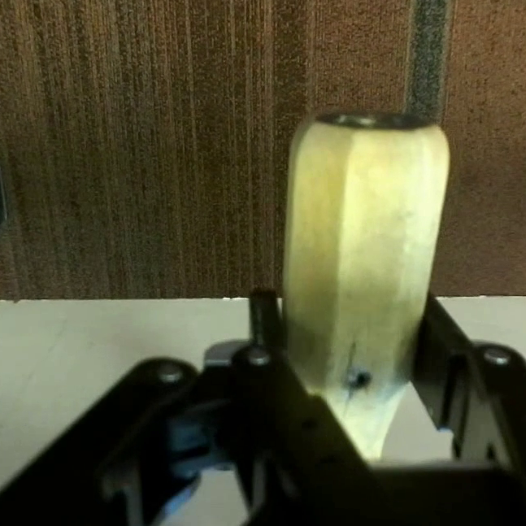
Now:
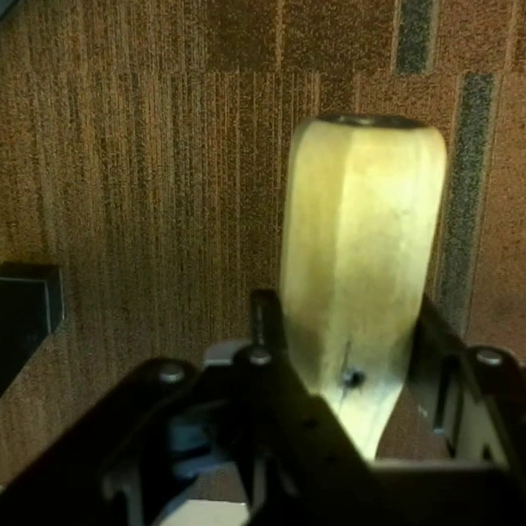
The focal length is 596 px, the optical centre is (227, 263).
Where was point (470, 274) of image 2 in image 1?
hidden
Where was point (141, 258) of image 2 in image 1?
[89, 144]
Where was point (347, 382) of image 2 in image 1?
moved
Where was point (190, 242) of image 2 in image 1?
[141, 122]
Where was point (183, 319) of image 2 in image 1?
[138, 211]
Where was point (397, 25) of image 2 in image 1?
out of view
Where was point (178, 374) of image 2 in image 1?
on the gripper
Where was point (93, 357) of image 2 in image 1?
[42, 261]
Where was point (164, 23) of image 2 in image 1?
out of view
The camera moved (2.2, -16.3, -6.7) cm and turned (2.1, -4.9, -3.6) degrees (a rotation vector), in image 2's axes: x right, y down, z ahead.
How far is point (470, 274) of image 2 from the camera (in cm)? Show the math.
In image 1: hidden, so can't triangulate
Depth by eye: about 104.8 cm
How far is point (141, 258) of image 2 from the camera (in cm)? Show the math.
In image 1: (89, 144)
Lens distortion: small
With the camera's turn undone = (89, 144) rotated by (-2.1, 4.9, 3.6) degrees = (149, 162)
Shift in y = 162 - 258 = -96 px
Pixels from centre = 162 - 263 = -101 px
Depth = (focal length * move down - pixels from centre * move ahead) / shift = (596 * (-16.3) - (-101) * (-6.7)) / (-96) = (-9714.8 - 676.7) / (-96) = -10391.5 / (-96) = 108.2 cm
